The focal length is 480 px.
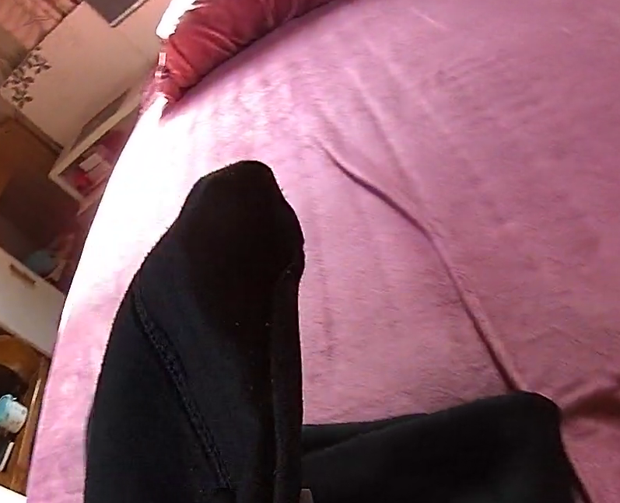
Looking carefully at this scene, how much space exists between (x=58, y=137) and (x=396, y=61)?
174.7cm

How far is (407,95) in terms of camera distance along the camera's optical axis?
1.689 feet

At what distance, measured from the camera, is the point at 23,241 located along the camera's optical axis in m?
2.083

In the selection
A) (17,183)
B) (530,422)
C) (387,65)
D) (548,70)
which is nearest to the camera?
(530,422)

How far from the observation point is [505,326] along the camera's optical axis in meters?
0.274

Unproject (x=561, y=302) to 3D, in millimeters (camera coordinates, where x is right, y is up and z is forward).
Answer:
(155, -23, 264)

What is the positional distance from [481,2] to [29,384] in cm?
159.8

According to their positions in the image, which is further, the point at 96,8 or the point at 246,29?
the point at 96,8

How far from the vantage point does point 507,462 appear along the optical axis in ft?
0.662

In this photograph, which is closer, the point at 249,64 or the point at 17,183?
the point at 249,64

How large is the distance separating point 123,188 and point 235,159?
13.81 inches

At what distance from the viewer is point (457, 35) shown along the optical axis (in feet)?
1.855

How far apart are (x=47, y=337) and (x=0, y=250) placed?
37.6 cm

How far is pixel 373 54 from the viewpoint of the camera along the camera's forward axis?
0.642 m

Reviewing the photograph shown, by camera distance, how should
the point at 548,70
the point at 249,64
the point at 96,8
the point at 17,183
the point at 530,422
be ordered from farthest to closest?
1. the point at 17,183
2. the point at 96,8
3. the point at 249,64
4. the point at 548,70
5. the point at 530,422

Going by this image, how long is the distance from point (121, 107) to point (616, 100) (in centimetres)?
162.4

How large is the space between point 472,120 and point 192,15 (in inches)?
31.41

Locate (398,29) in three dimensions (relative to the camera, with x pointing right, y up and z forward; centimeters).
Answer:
(13.8, 34.6, 66.5)

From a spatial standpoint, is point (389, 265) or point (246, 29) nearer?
point (389, 265)

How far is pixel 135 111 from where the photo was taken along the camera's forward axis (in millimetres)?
1718

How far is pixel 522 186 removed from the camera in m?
0.341

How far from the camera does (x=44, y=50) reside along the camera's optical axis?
1582mm

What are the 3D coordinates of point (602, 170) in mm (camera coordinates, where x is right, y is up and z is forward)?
(220, 75, 311)
